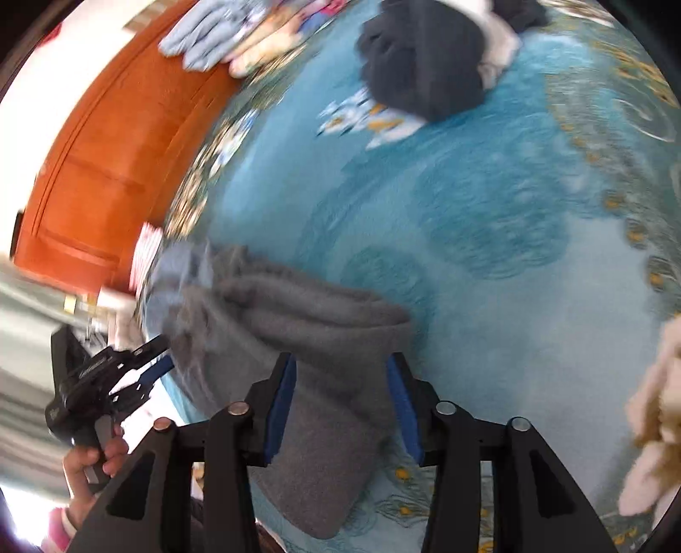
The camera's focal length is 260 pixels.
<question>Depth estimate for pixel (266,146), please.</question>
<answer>roughly 41.0 cm</answer>
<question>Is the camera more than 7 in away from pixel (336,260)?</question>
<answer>yes</answer>
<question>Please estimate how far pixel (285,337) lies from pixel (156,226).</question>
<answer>roughly 87.5 cm</answer>
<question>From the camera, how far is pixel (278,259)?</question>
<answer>roughly 27.4 cm</answer>
